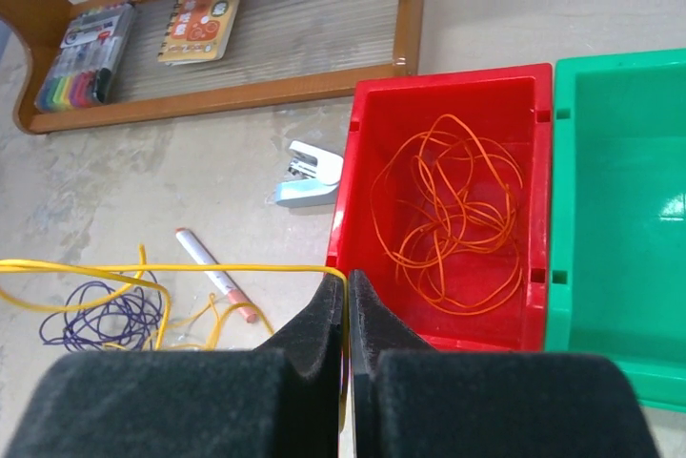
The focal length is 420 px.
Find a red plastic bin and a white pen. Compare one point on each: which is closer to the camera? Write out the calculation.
Red plastic bin: pixel (498, 99), depth ≈ 25.3 cm
White pen: pixel (187, 239), depth ≈ 38.3 cm
Depths: 25.3 < 38.3
Closer to the camera: red plastic bin
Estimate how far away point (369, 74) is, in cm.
34.1
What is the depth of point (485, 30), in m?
0.342
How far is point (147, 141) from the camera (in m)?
0.456
